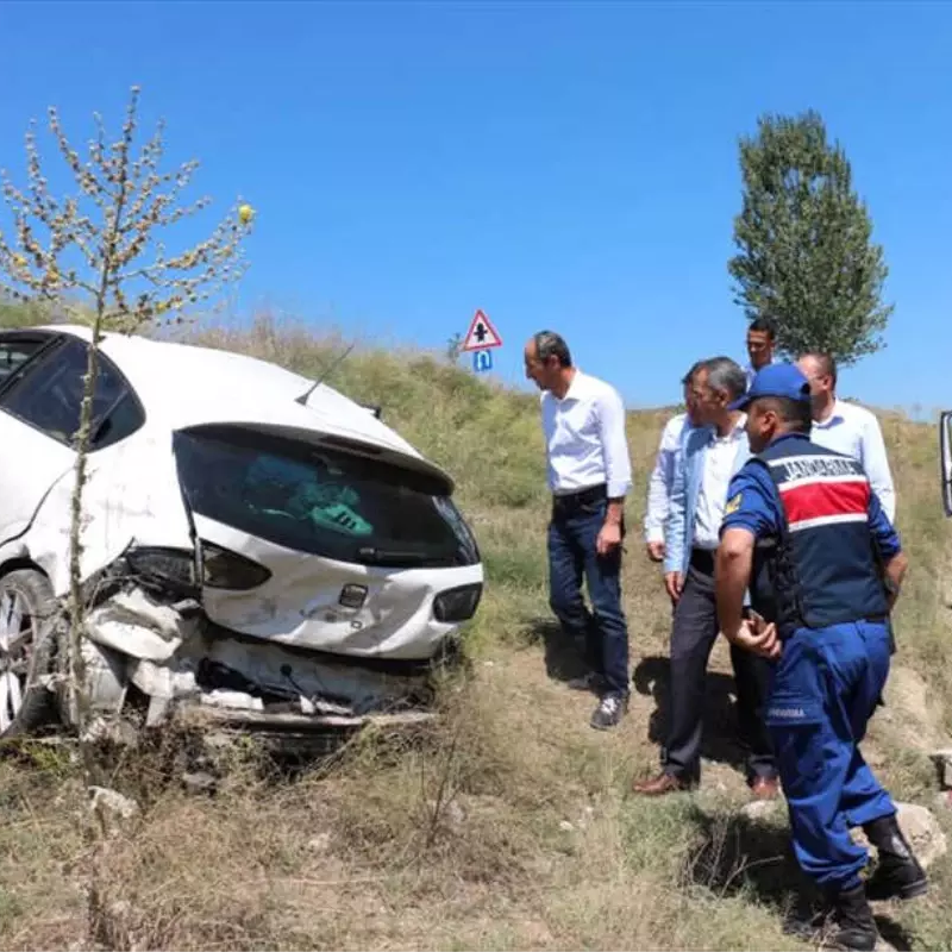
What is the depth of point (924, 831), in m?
4.36
